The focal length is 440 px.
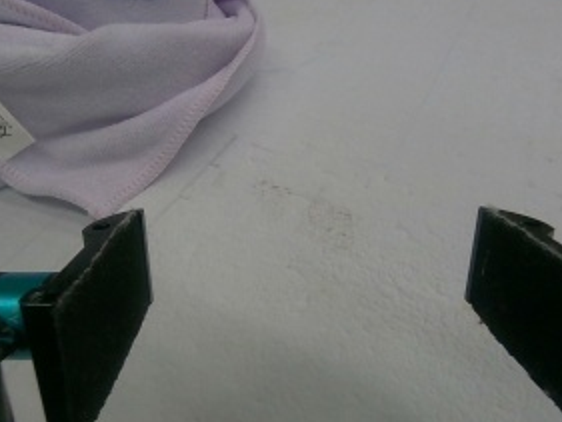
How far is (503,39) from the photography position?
0.284 meters

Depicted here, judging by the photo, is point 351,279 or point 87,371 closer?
point 87,371

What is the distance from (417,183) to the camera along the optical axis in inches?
7.60

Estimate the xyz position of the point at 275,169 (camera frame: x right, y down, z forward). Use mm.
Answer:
(-3, -19, 201)

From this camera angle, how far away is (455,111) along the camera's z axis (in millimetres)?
230

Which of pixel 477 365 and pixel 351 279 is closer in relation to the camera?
pixel 477 365

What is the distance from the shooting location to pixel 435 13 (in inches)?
12.35

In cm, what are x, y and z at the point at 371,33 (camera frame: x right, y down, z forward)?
(6.0, -11.9, 29.4)

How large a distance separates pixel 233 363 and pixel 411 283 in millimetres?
69

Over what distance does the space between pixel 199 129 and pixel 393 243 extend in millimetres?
115

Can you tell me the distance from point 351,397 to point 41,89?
0.170 meters

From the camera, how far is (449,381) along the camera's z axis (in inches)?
5.22

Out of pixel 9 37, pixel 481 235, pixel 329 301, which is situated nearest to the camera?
pixel 481 235

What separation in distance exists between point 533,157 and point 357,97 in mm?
91

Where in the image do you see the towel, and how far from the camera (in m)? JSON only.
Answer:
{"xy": [59, 89], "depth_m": 0.181}

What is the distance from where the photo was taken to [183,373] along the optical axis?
0.136 meters

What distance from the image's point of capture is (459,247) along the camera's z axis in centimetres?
16.8

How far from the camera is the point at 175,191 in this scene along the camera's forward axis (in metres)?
0.193
